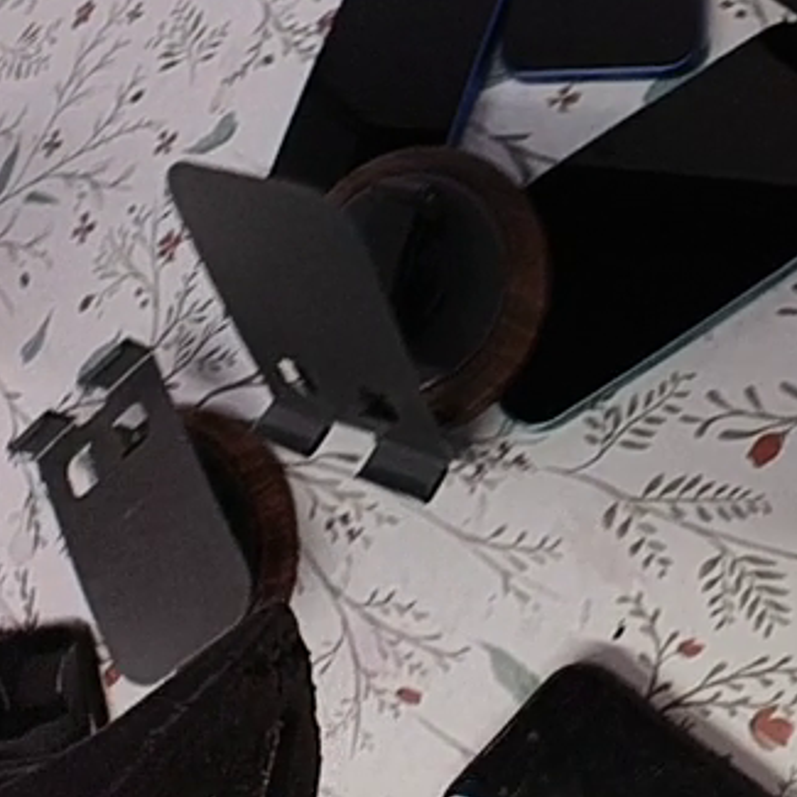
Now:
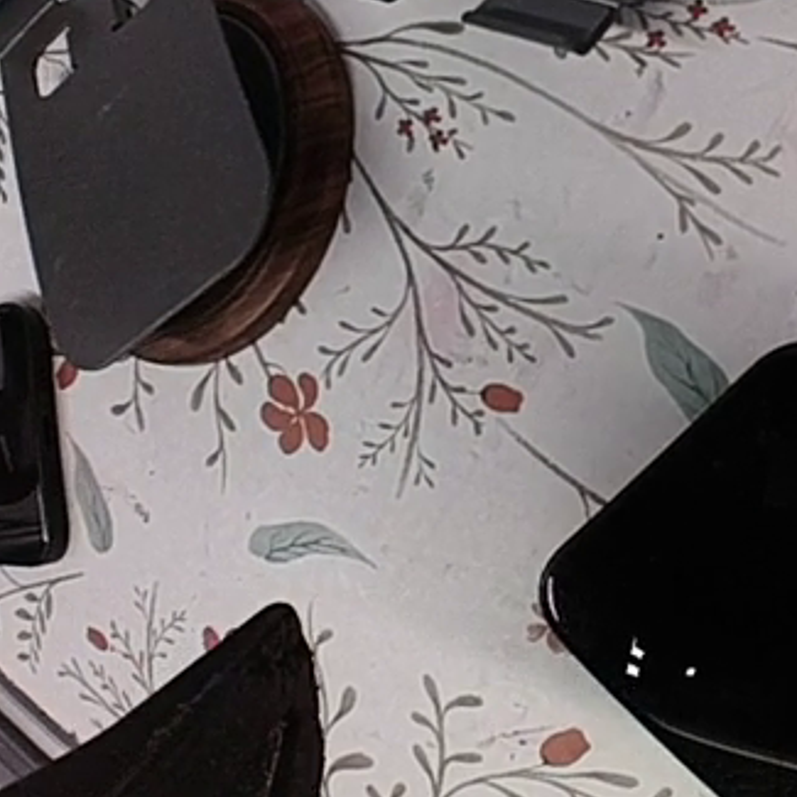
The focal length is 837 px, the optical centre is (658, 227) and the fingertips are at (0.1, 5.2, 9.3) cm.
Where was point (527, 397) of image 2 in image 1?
[424, 695]
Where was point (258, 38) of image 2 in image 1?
[225, 462]
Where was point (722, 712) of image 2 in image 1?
out of view
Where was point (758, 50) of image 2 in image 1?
[543, 476]
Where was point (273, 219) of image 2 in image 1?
[253, 588]
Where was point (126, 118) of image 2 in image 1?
[144, 524]
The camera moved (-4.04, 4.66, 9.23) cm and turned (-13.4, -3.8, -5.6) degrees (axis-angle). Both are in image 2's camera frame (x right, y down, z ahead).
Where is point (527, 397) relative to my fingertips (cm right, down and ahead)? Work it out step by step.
Same point in image 1: (424, 695)
Lens distortion: too large to triangulate
Depth by eye ≈ 15.2 cm
Right of the camera = (x − centre x) × depth / focal length = (527 − 658) × 15.2 / 837 = -2.4 cm
Down from the camera = (y − centre y) × depth / focal length = (397 − 227) × 15.2 / 837 = 3.1 cm
From the fingertips = (right, down, depth) − fingertips = (-2.4, 3.1, 15.2) − (0.1, 5.2, 9.3) = (-2.5, -2.1, 5.9) cm
Between the fingers? no
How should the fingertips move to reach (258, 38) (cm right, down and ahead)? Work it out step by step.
Same point in image 1: (225, 462)
Lens distortion: too large to triangulate
Depth by eye ≈ 16.9 cm
Right of the camera ≈ -8.9 cm
Down from the camera ≈ -4.2 cm
From the fingertips = (right, down, depth) − fingertips = (-8.9, -4.2, 16.9) − (0.1, 5.2, 9.3) = (-9.0, -9.4, 7.6) cm
Between the fingers? no
